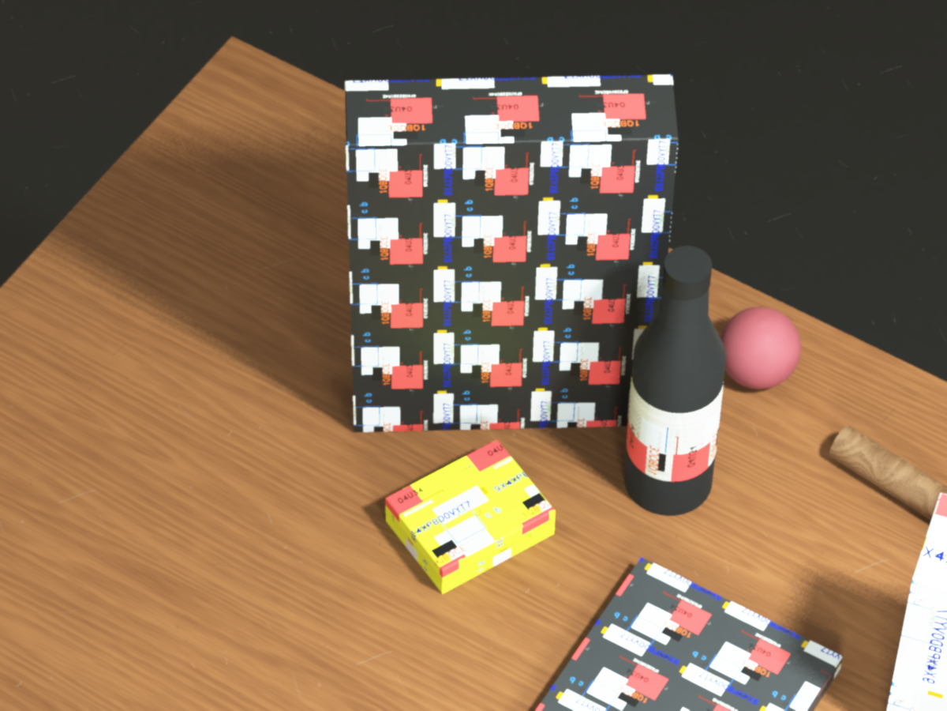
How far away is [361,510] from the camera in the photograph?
2339 mm

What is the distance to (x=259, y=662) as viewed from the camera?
7.428 ft

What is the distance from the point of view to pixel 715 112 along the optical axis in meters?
3.461

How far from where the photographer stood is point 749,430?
2.383 meters

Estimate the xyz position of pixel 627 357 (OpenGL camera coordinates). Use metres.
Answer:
(0.103, -0.001, -2.322)

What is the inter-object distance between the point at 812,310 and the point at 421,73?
48.0 cm

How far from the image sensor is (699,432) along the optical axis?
227.0cm

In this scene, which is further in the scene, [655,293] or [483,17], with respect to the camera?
[483,17]

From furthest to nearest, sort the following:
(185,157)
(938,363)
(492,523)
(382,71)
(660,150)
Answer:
(382,71) → (938,363) → (185,157) → (492,523) → (660,150)

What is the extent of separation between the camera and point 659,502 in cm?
232.8

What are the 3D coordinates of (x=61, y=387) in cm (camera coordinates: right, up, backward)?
(-28.4, -2.2, -240.0)

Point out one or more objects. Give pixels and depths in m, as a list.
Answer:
- bottle [675, 393]: 2.231 m
- ball [761, 347]: 2.363 m

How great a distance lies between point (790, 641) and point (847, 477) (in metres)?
0.151

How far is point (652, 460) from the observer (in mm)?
2295

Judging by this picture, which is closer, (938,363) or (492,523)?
(492,523)

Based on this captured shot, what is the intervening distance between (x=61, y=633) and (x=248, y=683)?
0.426ft

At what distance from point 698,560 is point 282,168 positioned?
0.447 m

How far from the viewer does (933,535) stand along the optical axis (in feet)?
6.927
